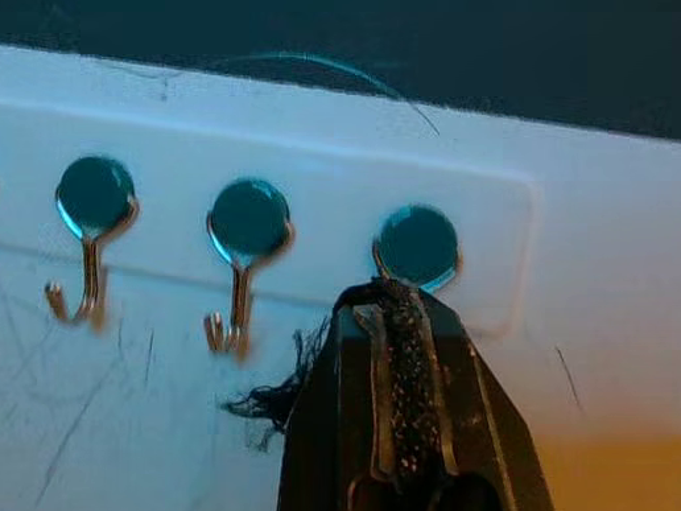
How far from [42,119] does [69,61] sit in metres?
0.017

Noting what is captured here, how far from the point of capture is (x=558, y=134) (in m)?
0.124

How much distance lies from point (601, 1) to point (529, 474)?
10.5 cm

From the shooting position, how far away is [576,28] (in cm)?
12.0

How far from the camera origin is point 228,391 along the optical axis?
0.144 metres

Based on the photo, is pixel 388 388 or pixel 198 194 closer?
pixel 388 388

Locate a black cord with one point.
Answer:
[265, 395]

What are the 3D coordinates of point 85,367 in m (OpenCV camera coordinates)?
(-0.071, 0.031, 0.148)

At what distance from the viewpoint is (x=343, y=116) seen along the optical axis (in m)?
0.130

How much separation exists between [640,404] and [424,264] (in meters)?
0.062

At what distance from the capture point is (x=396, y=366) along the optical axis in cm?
8.0

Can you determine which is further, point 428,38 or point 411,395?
point 428,38

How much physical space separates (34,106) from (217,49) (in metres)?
0.052

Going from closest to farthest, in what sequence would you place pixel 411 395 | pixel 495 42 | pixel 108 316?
pixel 411 395
pixel 495 42
pixel 108 316

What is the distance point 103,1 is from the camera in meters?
0.133

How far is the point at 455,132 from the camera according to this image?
0.416 ft

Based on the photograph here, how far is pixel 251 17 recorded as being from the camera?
5.08 inches

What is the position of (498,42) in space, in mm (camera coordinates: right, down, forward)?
(37, -49, 123)
